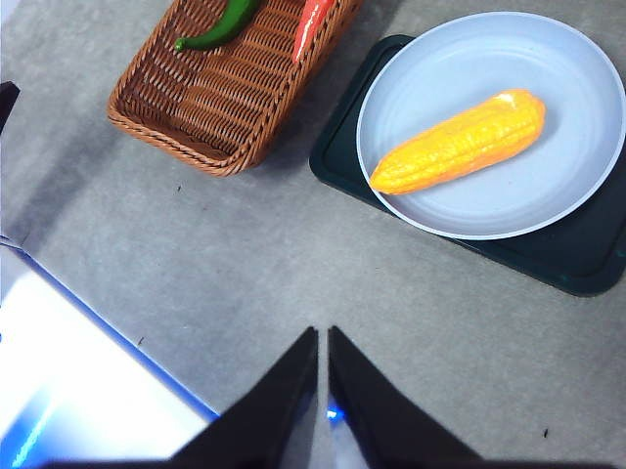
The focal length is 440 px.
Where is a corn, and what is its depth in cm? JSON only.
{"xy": [459, 144], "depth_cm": 32.6}
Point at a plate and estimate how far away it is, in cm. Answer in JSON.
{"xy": [587, 176], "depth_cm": 31.7}
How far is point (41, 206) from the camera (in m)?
0.529
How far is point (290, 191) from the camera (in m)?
0.420
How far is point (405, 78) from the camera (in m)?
0.398
